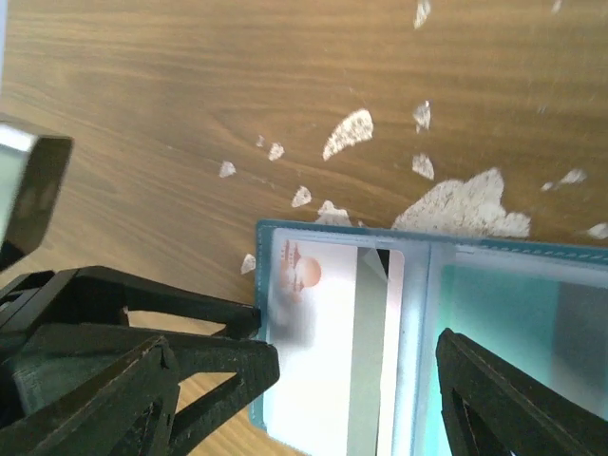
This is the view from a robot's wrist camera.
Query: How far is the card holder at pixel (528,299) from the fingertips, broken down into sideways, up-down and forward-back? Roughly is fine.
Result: Right 67 mm, up 4 mm and forward 19 mm
